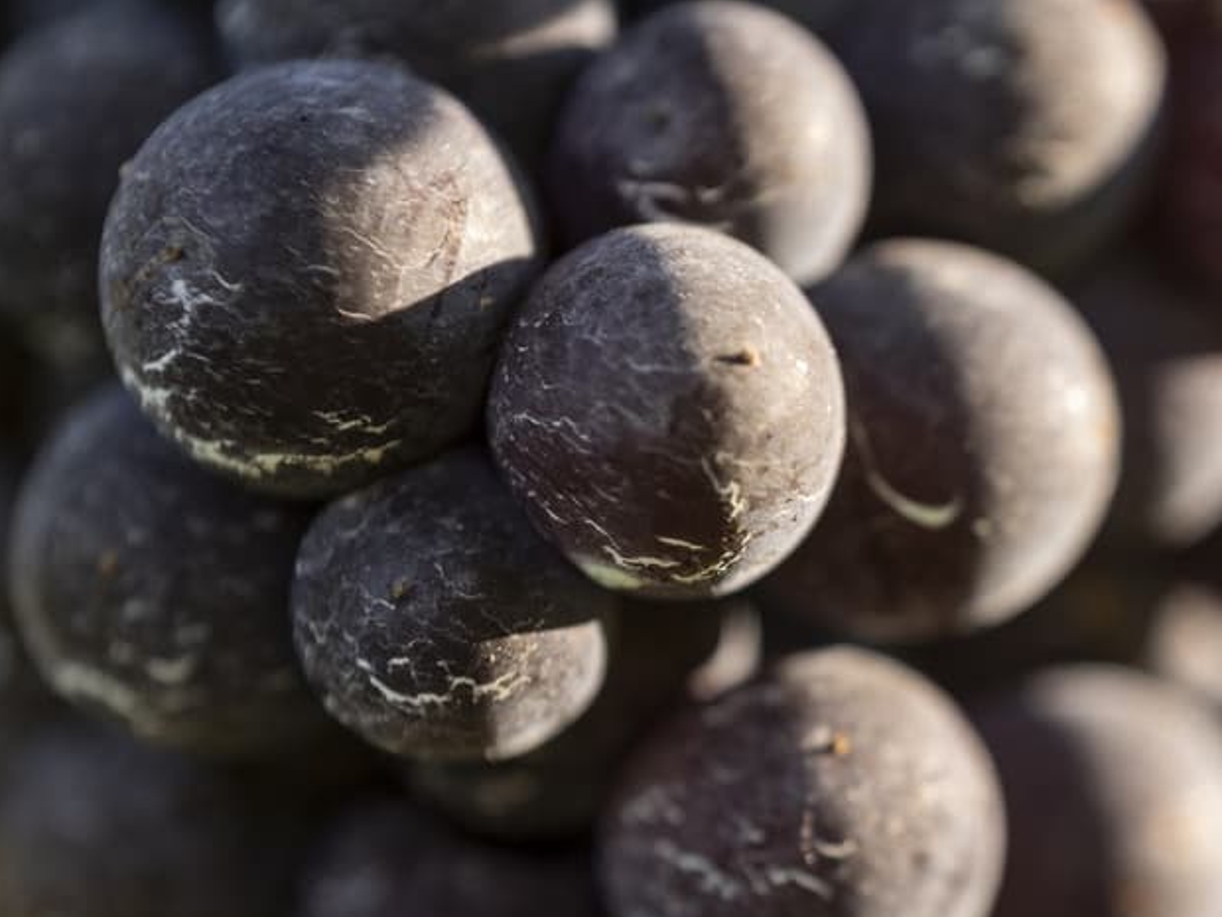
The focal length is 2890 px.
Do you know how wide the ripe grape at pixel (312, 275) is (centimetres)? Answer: 1.4 cm
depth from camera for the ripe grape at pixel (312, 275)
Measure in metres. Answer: 0.091 m
